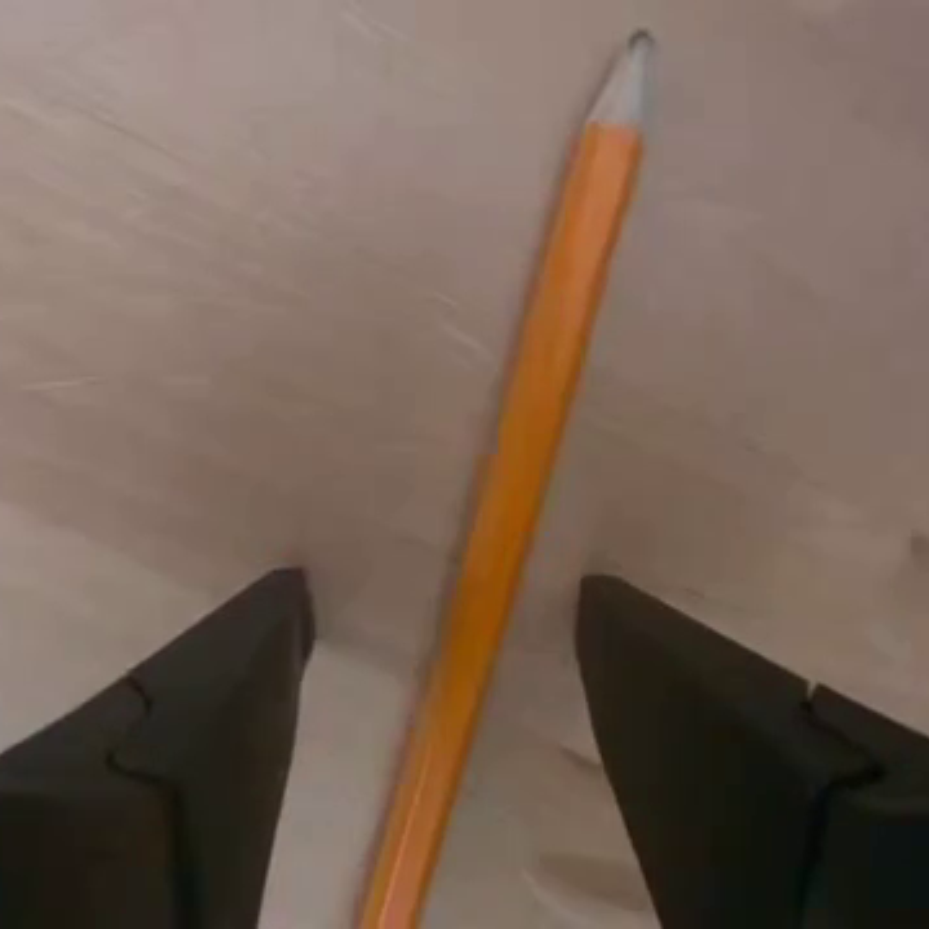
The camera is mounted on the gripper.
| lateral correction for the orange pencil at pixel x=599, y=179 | 1.5 cm right |
